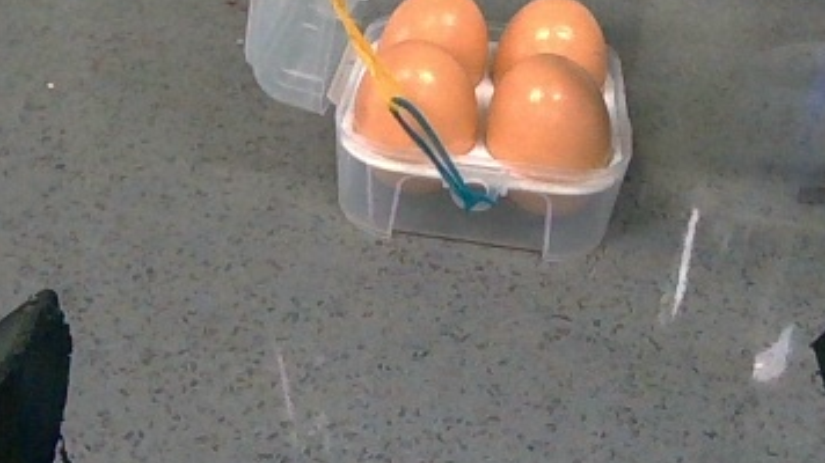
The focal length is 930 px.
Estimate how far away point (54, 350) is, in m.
0.096
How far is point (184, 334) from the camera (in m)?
0.273
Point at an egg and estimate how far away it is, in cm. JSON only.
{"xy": [439, 15], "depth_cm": 33.1}
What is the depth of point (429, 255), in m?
0.308
